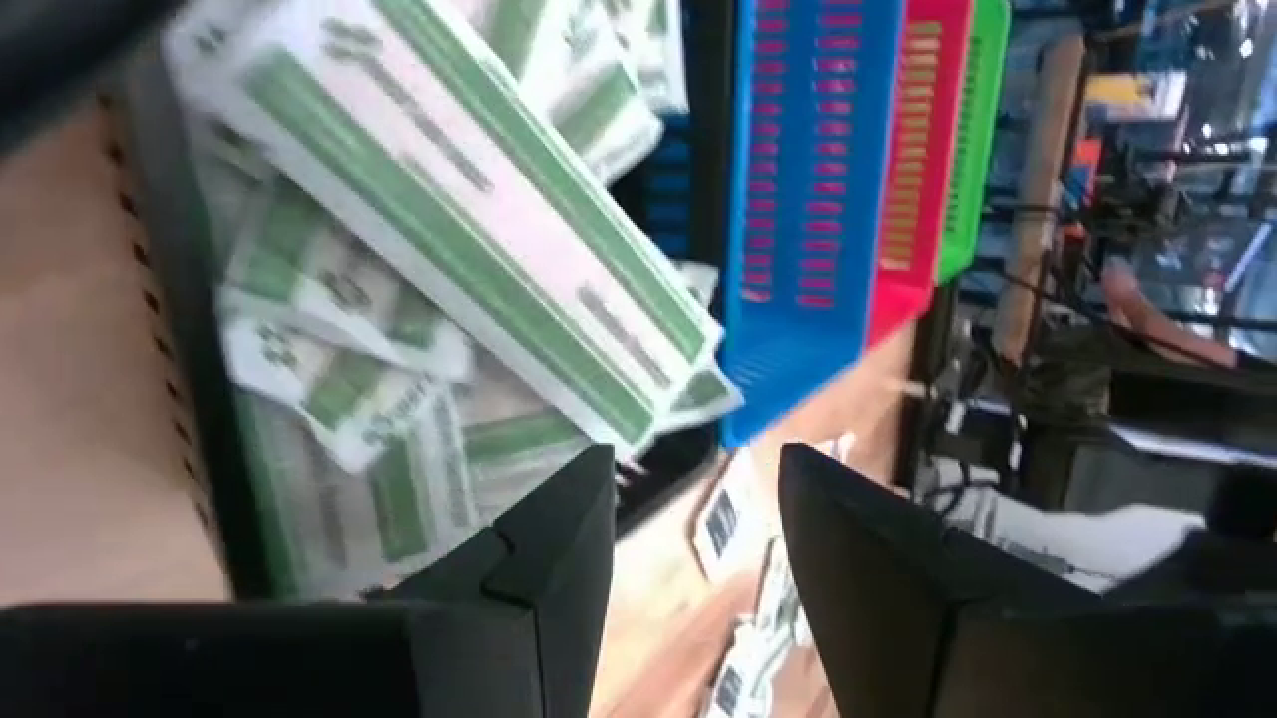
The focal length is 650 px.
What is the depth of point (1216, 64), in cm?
313.3
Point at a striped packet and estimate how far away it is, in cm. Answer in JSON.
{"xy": [489, 218], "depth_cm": 9.5}
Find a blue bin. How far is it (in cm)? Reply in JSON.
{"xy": [819, 46], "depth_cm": 22.5}
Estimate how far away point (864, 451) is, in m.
0.514
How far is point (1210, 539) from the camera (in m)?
0.282
